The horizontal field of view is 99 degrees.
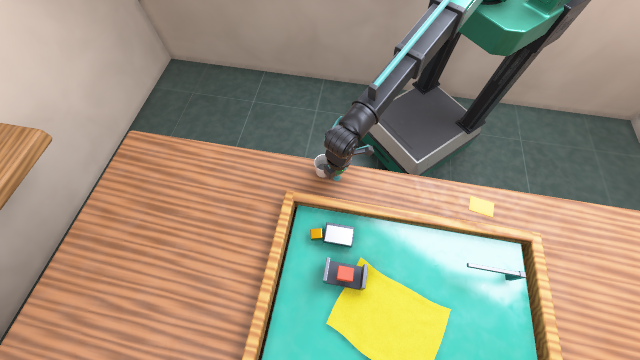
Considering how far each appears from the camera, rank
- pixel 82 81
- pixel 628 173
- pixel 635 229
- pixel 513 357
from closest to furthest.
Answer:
pixel 513 357, pixel 635 229, pixel 82 81, pixel 628 173

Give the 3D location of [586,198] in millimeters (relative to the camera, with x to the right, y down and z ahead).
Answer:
(1554, 108, 1616)

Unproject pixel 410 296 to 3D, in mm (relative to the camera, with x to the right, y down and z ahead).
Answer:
(224, 288, 686)

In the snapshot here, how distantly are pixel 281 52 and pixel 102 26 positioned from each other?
101.3cm

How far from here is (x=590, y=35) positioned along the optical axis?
4.753ft

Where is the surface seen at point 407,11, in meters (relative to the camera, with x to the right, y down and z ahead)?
(0.477, -0.918, 1.510)

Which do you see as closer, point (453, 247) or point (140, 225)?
point (453, 247)

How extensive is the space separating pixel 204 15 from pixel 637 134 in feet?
9.528

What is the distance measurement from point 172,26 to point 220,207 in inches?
66.52

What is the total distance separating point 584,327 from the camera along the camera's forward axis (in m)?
0.684

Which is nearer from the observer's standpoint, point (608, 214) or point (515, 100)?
point (608, 214)

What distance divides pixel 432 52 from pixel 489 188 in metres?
0.444

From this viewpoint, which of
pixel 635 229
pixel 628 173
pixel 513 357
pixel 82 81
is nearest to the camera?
pixel 513 357

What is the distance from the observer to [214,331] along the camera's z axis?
68.0cm

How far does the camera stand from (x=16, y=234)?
4.242 feet

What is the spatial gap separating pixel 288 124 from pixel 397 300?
1411mm

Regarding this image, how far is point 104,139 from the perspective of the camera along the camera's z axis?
1.674 meters

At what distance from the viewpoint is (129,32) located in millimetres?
1726

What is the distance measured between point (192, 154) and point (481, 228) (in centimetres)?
89.3

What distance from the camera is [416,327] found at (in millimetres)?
656

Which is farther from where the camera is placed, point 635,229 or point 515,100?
point 515,100

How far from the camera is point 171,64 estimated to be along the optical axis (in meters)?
2.112

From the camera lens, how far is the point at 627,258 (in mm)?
758
